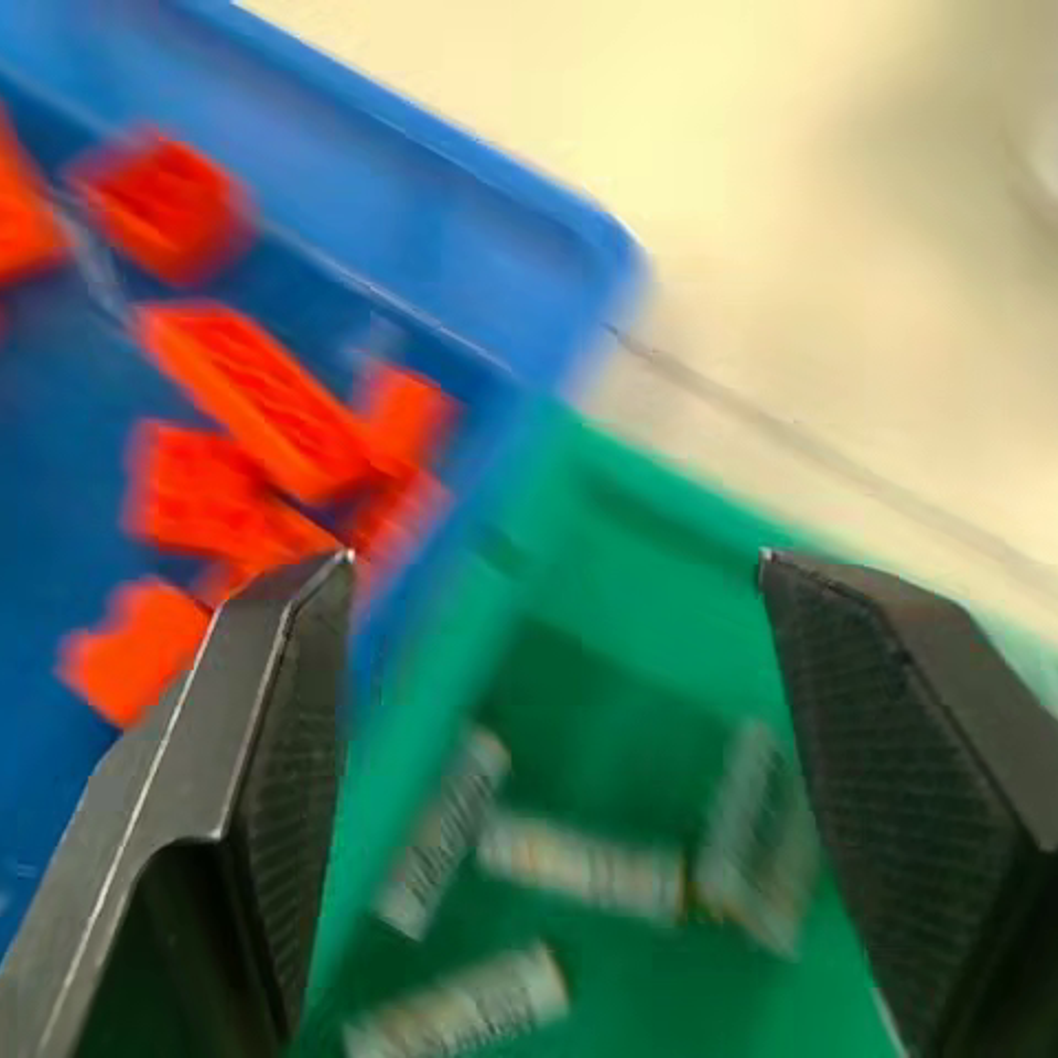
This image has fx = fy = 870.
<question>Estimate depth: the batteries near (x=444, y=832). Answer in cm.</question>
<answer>approximately 20.0 cm</answer>
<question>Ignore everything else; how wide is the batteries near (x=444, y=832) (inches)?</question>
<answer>approximately 0.5 in</answer>
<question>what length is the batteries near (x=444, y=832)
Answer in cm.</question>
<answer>approximately 4.8 cm</answer>
